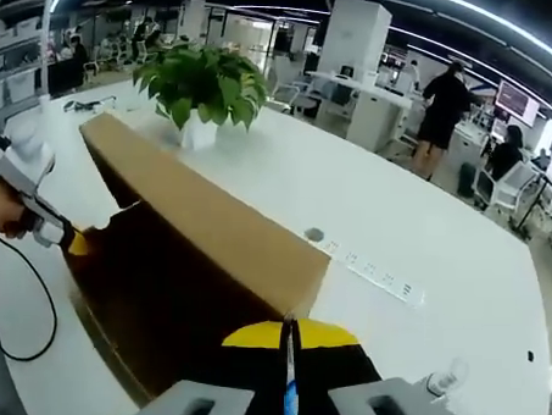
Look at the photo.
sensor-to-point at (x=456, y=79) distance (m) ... 1.81
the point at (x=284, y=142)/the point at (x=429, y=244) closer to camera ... point at (x=429, y=244)
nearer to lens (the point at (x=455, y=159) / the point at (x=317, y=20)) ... point at (x=455, y=159)
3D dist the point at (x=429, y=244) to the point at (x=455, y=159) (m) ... 2.47
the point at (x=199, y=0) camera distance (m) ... 4.73
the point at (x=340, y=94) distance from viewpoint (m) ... 4.26
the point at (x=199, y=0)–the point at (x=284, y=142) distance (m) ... 6.65
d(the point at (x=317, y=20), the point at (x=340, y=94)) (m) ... 2.44
